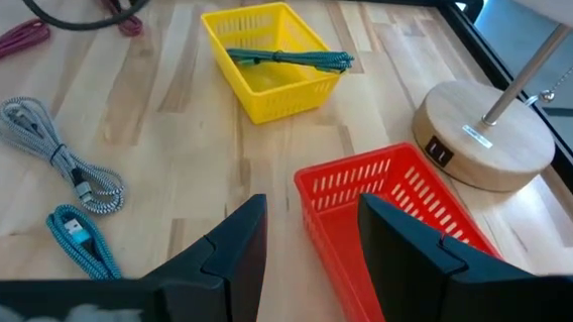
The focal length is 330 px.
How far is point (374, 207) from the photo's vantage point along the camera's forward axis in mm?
96

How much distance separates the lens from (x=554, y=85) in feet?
6.58

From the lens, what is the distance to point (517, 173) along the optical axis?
1.012ft

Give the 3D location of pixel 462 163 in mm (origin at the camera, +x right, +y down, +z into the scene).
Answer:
(173, 2, 319)

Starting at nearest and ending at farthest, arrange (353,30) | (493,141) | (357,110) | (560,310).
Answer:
1. (560,310)
2. (493,141)
3. (357,110)
4. (353,30)

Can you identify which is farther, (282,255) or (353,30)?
(353,30)

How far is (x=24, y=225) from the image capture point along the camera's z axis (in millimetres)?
259

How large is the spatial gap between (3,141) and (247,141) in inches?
8.95

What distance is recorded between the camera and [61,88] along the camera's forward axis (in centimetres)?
35.7

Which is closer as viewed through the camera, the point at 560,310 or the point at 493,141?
the point at 560,310

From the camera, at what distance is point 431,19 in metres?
0.55

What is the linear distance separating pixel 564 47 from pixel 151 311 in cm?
319.1

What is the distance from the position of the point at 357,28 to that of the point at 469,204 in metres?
0.32

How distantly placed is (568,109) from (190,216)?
94.71 inches

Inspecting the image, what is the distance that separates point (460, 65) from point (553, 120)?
185.6 cm

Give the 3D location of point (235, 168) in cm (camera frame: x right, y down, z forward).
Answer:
(-4.9, 0.7, 31.6)

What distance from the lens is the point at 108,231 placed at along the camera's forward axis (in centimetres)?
26.4

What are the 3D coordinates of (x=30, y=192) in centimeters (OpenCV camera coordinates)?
(-21.7, 2.7, 27.7)

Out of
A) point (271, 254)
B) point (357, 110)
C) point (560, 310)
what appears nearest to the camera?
point (560, 310)

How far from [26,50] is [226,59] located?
0.829ft

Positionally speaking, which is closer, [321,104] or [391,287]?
[391,287]

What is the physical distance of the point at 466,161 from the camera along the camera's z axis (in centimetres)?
31.5

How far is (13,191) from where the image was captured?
276 mm
